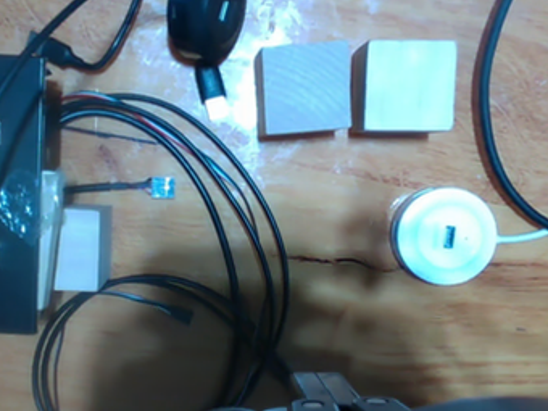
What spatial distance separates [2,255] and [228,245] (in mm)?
146

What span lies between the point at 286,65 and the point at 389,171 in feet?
0.347

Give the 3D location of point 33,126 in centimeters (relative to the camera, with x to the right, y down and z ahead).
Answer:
(-12.6, -4.2, 37.3)

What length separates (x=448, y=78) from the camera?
421 mm

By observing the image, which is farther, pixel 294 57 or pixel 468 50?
pixel 468 50

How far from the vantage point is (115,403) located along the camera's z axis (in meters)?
0.468

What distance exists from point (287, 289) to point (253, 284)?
0.072ft

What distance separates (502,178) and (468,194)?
0.091 ft

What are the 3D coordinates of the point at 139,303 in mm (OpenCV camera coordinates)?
(-87, 64, 464)

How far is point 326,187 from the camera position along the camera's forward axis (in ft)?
1.539

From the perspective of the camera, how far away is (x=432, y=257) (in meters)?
0.455

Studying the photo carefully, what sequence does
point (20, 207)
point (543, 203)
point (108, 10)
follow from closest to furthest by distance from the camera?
point (20, 207)
point (108, 10)
point (543, 203)

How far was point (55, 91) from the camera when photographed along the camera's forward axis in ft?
1.428

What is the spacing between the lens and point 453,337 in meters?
0.483

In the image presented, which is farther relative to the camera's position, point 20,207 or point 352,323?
point 352,323

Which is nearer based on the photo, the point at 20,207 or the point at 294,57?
the point at 20,207

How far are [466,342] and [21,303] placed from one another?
281 millimetres

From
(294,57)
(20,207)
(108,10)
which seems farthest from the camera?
(108,10)

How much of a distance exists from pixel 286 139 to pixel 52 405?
9.09 inches

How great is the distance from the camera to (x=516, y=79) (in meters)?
0.473

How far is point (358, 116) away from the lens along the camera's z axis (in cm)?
43.0

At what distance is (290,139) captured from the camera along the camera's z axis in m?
0.465

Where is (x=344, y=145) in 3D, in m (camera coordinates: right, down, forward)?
(0.044, -0.038, 0.468)
